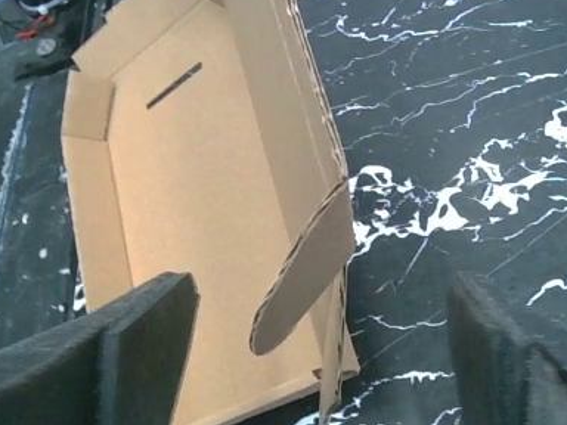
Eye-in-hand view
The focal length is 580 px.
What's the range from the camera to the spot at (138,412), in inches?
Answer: 4.0
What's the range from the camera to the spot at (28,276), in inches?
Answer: 16.3
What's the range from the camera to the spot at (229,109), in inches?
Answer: 12.9
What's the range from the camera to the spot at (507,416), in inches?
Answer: 3.2
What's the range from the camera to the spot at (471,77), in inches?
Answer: 14.2
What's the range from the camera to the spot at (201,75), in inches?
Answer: 13.6
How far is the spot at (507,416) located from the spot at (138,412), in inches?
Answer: 2.4
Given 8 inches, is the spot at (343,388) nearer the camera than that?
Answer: No
